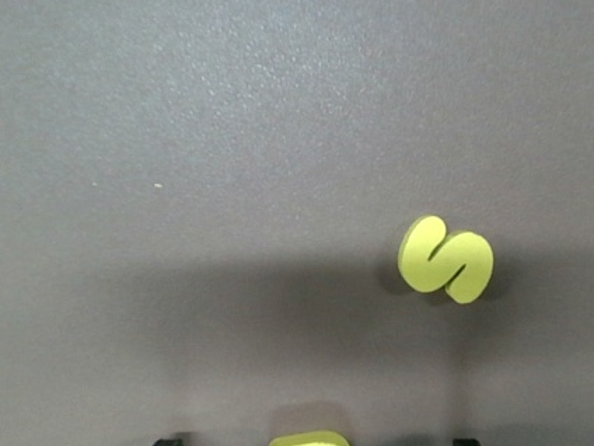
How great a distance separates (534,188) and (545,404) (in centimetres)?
6.2

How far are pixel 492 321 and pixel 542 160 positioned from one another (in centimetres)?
4.7

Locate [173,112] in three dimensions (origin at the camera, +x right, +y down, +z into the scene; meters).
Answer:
(-0.032, -0.029, 0.147)

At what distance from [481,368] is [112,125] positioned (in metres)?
0.120

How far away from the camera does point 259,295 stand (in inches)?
5.90

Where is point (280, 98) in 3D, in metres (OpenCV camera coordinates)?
(-0.004, -0.032, 0.146)

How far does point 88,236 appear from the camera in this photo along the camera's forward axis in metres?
0.151

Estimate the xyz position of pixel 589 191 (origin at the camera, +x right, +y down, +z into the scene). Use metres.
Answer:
(0.080, -0.009, 0.142)

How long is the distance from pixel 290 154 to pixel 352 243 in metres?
0.029

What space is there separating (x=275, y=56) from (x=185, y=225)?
0.050m

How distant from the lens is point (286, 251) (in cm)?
14.9

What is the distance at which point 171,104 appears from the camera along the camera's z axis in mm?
147

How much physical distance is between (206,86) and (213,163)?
0.020 metres

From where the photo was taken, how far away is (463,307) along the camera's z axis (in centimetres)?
14.7

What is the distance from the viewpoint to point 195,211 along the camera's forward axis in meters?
0.149

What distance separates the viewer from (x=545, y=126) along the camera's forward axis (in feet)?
0.465

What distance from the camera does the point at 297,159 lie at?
146 millimetres

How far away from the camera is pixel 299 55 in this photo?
14.4cm
